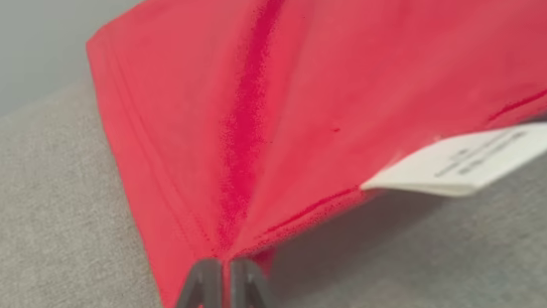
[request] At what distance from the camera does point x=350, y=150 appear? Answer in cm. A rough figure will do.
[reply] Roughly 15 cm from the viewpoint.
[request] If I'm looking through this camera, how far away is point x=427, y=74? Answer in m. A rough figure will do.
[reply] 0.16 m, roughly.
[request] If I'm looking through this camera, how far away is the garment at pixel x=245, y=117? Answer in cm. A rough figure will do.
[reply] Close to 18 cm.
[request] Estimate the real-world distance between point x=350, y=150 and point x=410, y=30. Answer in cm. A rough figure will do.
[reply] Best guess: 6 cm.
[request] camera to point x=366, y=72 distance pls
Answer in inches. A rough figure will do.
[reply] I'd say 7 in.
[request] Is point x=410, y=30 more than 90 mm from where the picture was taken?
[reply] Yep.
